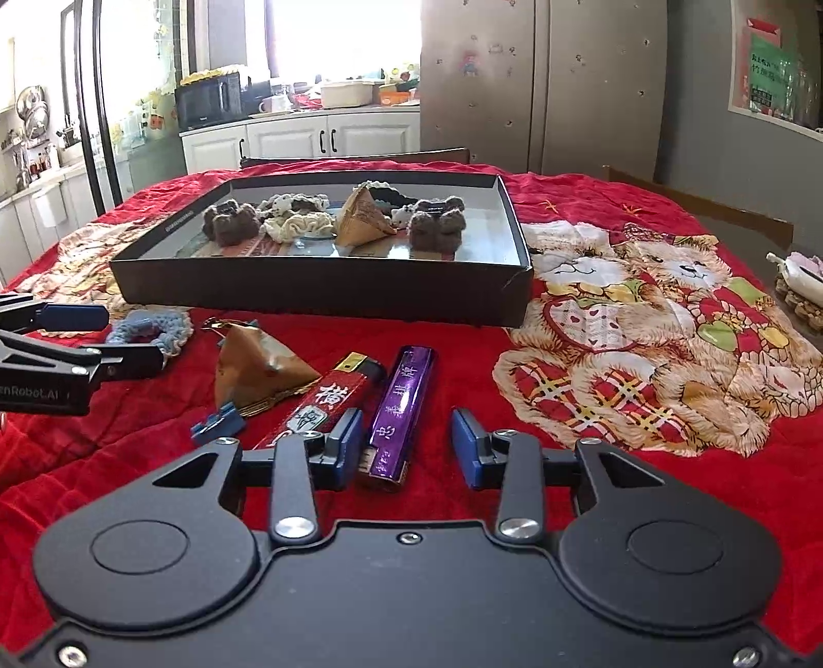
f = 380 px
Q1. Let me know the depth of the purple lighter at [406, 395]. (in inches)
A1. 6.9 inches

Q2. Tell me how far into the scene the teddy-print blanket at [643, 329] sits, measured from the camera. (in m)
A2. 0.223 metres

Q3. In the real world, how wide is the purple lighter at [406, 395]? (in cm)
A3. 1.8 centimetres

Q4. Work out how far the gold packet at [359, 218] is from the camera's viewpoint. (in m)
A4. 0.300 metres

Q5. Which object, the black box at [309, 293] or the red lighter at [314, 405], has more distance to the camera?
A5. the black box

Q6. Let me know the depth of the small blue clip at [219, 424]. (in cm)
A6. 15.7 centimetres

